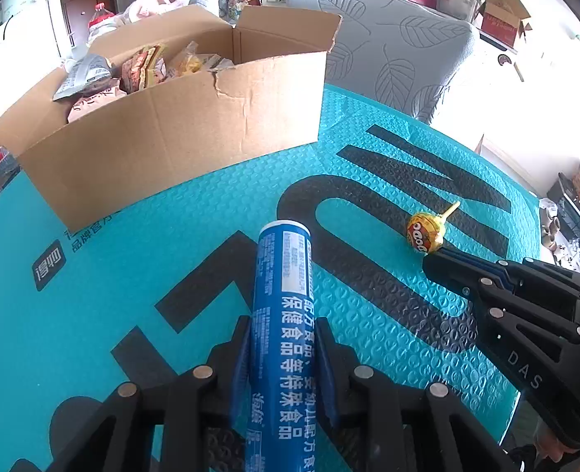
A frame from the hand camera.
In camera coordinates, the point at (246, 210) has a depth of 16.9 cm.
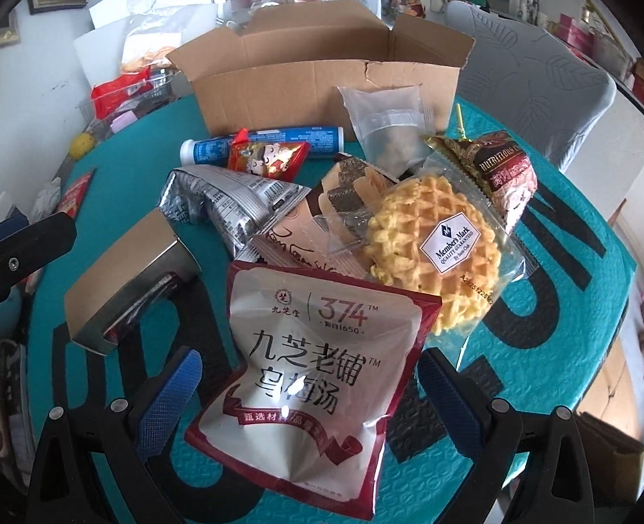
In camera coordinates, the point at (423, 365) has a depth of 9.9 cm.
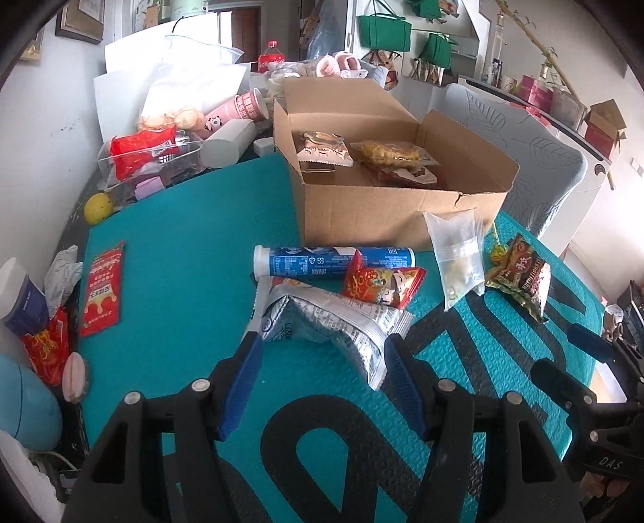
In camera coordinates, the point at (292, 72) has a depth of 45.8 cm.
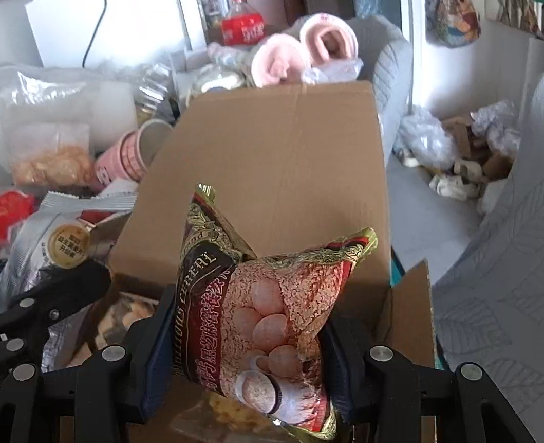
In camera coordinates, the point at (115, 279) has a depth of 25.6 cm.
